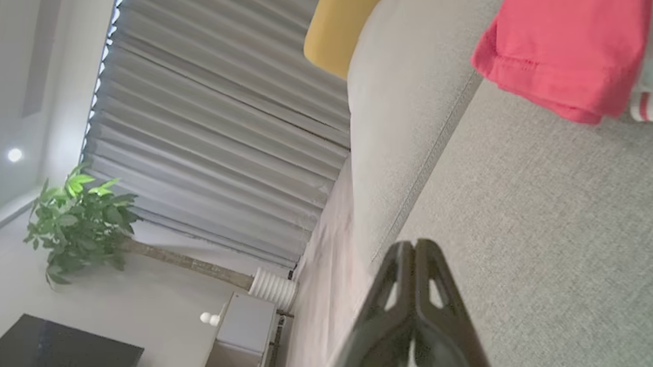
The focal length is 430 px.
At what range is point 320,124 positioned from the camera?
377.6 cm

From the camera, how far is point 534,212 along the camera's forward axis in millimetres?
209

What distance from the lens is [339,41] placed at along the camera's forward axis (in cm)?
273.8

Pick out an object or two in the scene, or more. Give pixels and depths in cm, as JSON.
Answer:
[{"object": "green leafy potted plant", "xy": [80, 220], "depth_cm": 328.3}, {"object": "small recessed spotlight", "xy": [14, 153], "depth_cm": 364.7}]

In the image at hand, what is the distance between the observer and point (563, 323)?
0.530ft

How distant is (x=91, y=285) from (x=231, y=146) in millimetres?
1463

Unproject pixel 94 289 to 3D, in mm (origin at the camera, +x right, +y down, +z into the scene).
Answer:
(-1584, 746, 3241)

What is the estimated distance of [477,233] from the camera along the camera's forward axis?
25.9 cm

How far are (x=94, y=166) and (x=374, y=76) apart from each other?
11.346 ft

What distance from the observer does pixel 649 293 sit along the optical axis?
0.428 ft

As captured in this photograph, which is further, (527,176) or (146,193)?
(146,193)

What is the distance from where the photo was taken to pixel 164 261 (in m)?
3.62

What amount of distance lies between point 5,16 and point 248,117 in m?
1.58

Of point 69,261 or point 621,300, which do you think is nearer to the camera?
point 621,300

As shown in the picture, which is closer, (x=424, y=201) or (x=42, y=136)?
(x=424, y=201)

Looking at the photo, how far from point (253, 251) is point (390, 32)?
324.1 cm

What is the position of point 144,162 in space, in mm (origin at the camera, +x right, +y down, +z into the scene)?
(-1507, -164, 3989)

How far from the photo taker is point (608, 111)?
0.14 m
